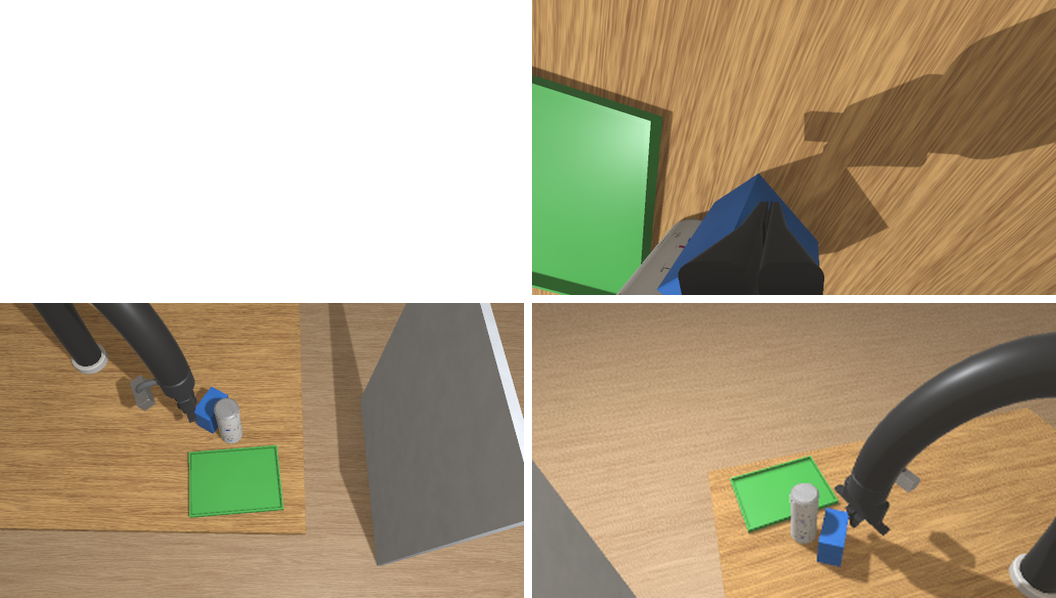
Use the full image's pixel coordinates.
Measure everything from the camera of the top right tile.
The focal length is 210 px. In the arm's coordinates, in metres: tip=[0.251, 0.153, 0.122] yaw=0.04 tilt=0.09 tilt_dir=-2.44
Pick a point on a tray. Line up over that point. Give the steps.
Tray: at (590, 189)
Going straight down, the gripper lands at: (779, 172)
Gap right in the image ≈ -0.152 m
Gap up in the image ≈ -0.022 m
Image right, in the arm's axes = (cos(yaw), sin(yaw)) = (cos(0.04), sin(0.04)) = (0.999, 0.040)
Image up, in the arm's axes = (-sin(yaw), cos(yaw)) = (-0.040, 0.999)
Move = gap right × image right + gap up × image up = -0.152 × (0.999, 0.040) + (-0.022) × (-0.040, 0.999) = (-0.151, -0.028) m
New position = tip + move = (0.251, 0.153) + (-0.151, -0.028) = (0.100, 0.125) m
Distance to move = √((-0.151)² + (-0.028)²) = 0.154 m
Lined up to begin with (within 0.02 m)? 0.154 ≥ 0.02, so no
